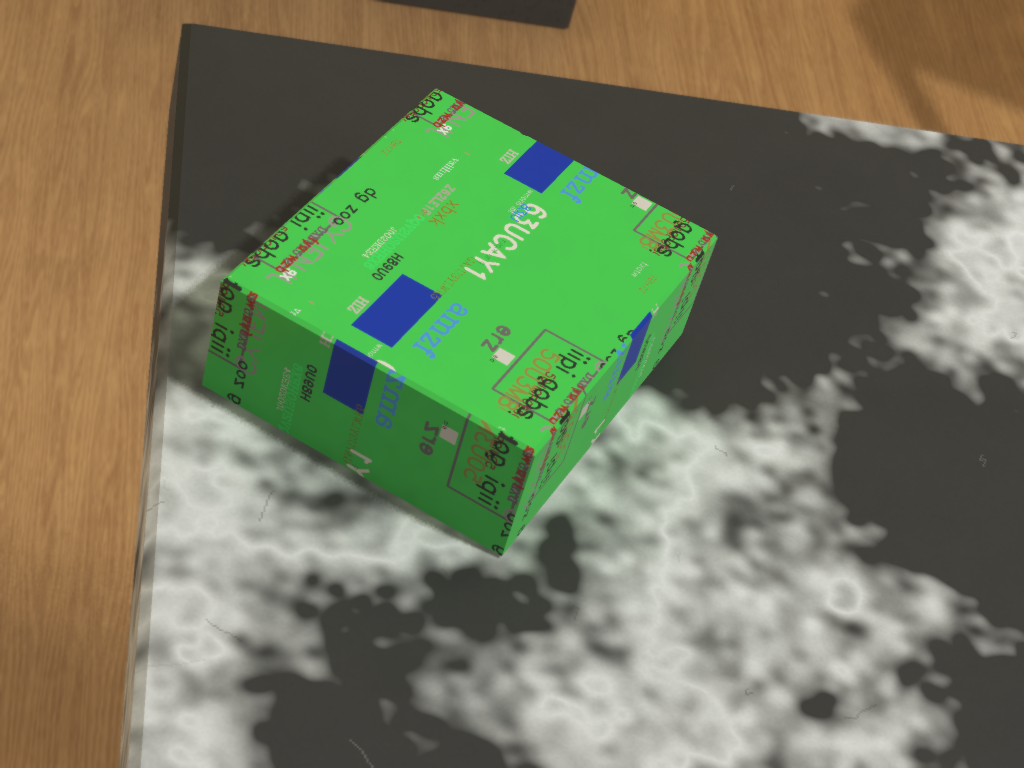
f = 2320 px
Where along the depth axis is point 1021,150, counting from the camera, in meters? Reply in plain English.

Roughly 0.577 m from the viewpoint.

Work out how far the box @ 457,316 is from the camera's viewpoint. In meters, please. Reply in plain English.

0.443 m, roughly.

Tell me the distance from the camera to point 505,250. In meters, please. Reply in plain English.

It's about 0.460 m away.

what is distance between the box @ 457,316 and point 505,250
In meters, please. Reply in plain English.

My estimate is 0.024 m.

